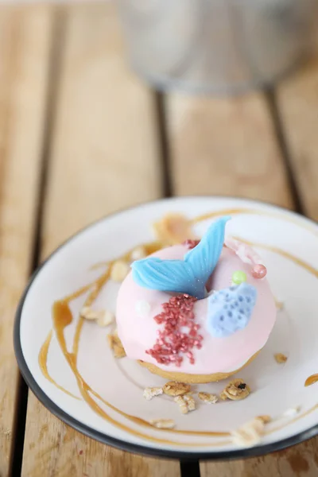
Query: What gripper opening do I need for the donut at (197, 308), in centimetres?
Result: 7.7
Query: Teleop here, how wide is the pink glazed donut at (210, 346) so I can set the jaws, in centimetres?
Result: 7.8
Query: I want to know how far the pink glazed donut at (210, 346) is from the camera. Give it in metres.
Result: 0.436
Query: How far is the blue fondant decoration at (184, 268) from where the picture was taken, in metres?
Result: 0.449
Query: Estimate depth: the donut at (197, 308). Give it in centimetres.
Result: 44.1
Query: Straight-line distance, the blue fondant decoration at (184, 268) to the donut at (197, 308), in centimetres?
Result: 2.2
